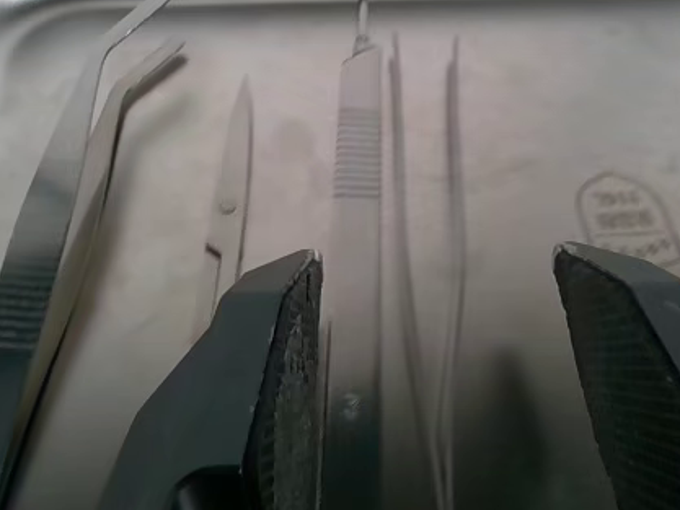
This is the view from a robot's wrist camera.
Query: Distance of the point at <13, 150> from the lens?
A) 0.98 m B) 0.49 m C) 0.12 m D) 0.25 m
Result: C
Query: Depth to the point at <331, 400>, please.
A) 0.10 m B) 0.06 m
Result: A
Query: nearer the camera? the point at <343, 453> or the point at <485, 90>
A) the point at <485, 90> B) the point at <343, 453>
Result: B
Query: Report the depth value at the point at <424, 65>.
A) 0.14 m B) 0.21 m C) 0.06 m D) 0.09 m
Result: A
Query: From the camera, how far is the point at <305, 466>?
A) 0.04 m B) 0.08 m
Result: B
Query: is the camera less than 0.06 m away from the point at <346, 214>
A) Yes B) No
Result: B
